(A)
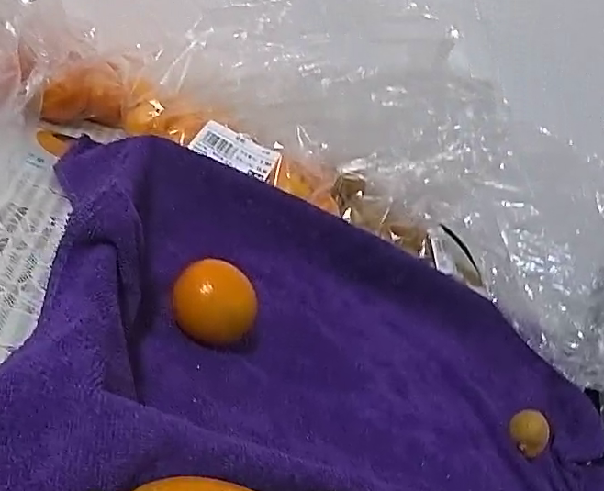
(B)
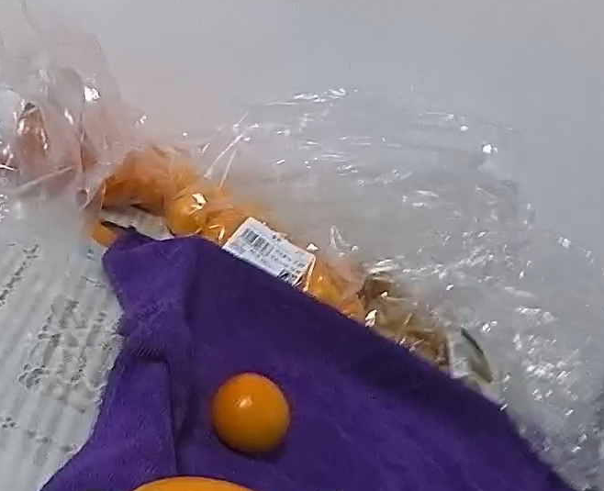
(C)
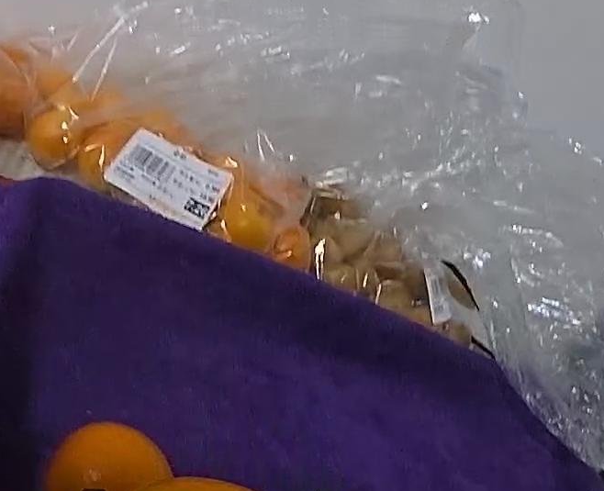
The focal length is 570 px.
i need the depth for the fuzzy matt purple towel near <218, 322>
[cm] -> 23.2 cm
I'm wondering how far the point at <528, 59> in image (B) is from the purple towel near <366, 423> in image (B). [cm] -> 38.2 cm
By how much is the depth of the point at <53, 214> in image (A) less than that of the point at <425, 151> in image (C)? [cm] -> 9.8 cm
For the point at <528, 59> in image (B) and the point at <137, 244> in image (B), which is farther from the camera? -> the point at <528, 59> in image (B)
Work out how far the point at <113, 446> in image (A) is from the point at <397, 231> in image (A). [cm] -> 31.9 cm
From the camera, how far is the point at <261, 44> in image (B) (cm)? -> 46.4 cm
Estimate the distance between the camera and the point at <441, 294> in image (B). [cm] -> 45.1 cm
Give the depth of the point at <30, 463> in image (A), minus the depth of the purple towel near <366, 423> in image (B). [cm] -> -20.9 cm
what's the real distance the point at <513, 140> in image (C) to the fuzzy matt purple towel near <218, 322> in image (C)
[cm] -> 22.8 cm
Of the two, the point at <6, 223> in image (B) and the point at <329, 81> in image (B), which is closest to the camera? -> the point at <6, 223> in image (B)
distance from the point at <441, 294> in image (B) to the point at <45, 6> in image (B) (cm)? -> 41.1 cm
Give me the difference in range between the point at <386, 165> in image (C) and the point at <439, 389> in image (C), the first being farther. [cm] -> 6.3 cm
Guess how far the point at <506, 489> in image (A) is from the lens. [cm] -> 26.3 cm
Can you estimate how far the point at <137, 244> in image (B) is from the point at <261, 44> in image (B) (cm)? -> 23.0 cm
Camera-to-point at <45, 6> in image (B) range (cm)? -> 42.5 cm
